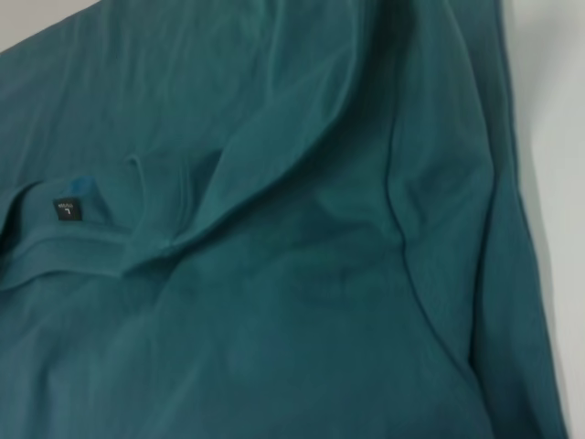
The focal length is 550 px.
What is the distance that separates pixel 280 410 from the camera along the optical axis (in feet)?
0.77

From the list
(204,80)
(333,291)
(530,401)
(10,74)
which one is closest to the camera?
(530,401)

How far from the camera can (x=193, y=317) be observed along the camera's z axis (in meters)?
0.27

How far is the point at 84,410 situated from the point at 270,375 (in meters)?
0.11

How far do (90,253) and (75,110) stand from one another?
0.14 meters

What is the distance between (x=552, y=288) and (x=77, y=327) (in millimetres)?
251

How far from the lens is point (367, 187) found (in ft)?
0.86

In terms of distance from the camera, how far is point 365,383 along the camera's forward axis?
8.70 inches

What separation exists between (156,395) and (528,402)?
165 millimetres

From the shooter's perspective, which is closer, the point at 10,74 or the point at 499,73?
the point at 499,73

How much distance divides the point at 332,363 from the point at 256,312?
4.7cm

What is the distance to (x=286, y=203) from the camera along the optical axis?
0.919 ft

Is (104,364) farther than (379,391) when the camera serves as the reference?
Yes

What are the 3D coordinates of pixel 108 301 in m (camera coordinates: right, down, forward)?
(-0.108, 0.045, 0.318)

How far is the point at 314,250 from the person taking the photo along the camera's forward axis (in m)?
0.26

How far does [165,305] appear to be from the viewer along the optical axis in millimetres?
286

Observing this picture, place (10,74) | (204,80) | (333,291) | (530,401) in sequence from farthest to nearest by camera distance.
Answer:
(10,74) > (204,80) > (333,291) > (530,401)

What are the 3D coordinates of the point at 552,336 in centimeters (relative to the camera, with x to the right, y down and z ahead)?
(9.2, 4.1, 20.3)

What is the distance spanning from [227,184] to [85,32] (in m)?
0.27

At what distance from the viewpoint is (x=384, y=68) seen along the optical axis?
26.9cm

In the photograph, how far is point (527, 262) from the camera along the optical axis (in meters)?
0.22

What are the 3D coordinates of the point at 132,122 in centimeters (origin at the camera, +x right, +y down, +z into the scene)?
(-11.6, -7.1, 39.1)

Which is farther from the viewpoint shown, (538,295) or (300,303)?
(300,303)
